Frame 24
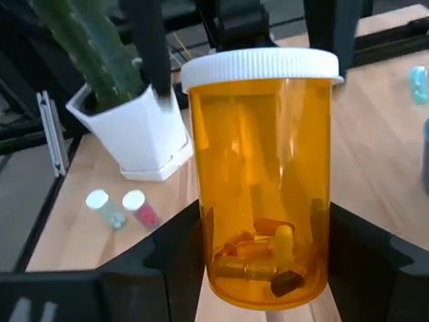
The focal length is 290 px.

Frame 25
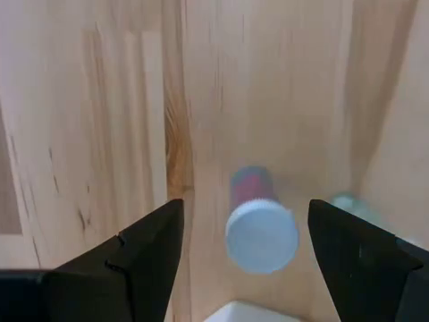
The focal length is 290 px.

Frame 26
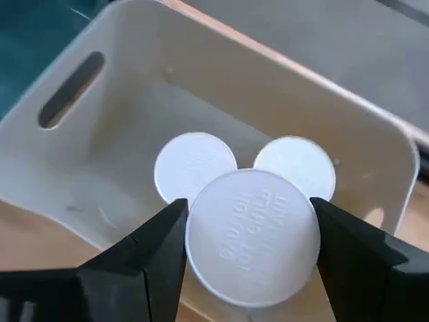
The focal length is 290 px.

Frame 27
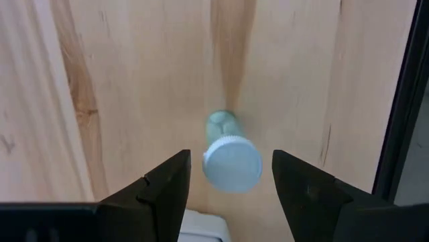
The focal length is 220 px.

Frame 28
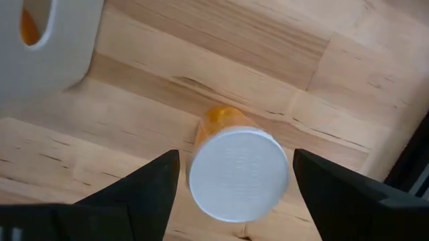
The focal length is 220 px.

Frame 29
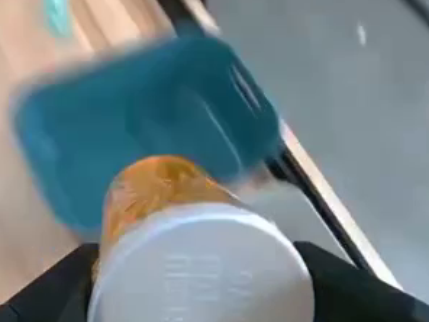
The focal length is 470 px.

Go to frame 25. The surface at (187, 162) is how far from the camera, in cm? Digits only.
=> 16.6
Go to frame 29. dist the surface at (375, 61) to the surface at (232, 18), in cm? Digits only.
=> 52.7
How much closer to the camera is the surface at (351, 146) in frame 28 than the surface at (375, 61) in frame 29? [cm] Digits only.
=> 157.2
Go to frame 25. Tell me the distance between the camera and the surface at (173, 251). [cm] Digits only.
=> 9.0
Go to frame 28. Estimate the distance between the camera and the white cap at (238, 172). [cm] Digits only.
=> 9.2
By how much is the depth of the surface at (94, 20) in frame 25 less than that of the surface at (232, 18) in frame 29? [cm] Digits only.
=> 157.8
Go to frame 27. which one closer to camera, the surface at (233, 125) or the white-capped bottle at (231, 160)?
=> white-capped bottle at (231, 160)
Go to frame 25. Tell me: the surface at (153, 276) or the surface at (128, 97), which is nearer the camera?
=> surface at (153, 276)
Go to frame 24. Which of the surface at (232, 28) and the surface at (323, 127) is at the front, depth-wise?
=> surface at (323, 127)
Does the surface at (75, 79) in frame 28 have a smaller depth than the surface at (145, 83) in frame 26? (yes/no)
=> yes
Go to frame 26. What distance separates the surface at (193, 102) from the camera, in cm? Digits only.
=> 24.0
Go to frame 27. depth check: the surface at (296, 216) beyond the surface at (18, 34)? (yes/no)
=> no
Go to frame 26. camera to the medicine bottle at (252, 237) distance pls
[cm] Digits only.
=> 9.4
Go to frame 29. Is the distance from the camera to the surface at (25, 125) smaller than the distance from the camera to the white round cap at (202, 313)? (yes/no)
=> no
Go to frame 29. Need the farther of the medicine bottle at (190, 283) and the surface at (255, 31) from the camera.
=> surface at (255, 31)
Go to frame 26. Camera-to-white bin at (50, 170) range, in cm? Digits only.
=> 19.2
